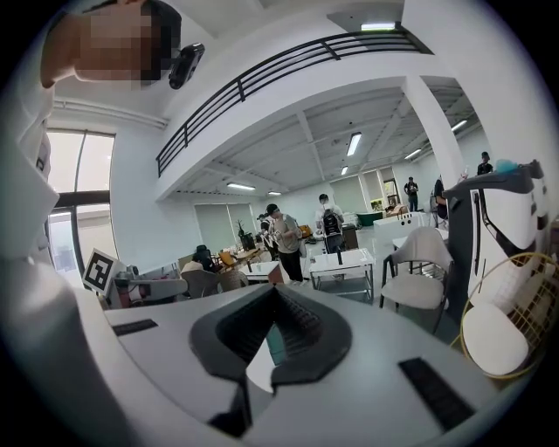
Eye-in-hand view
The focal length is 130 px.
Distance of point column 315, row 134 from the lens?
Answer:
2.42 metres.
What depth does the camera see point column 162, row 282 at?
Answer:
The camera is 0.17 metres from point column 162, row 282.
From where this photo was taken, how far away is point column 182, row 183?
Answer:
Maybe 3.07 metres.
